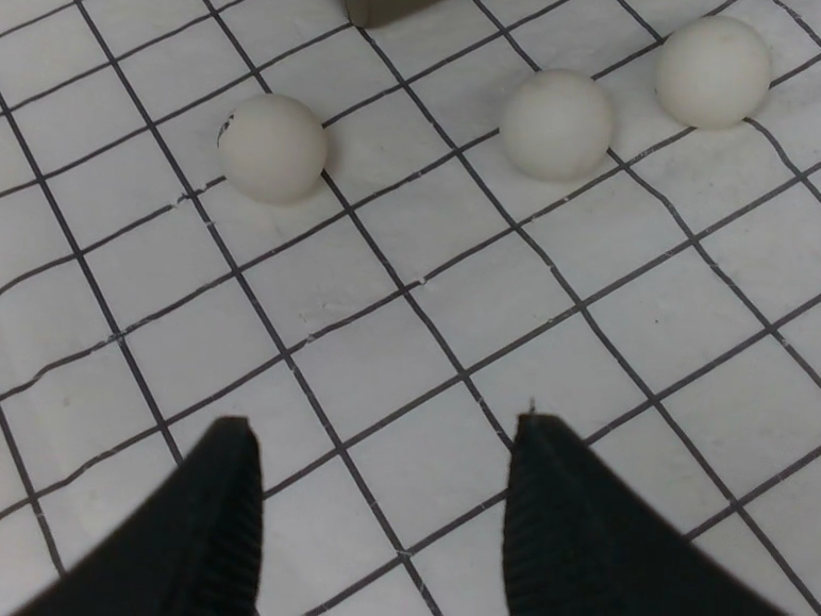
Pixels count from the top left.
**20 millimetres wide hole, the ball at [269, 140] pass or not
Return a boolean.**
False

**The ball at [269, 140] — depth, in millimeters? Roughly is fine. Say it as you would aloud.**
Three hundred thirty-six millimetres.

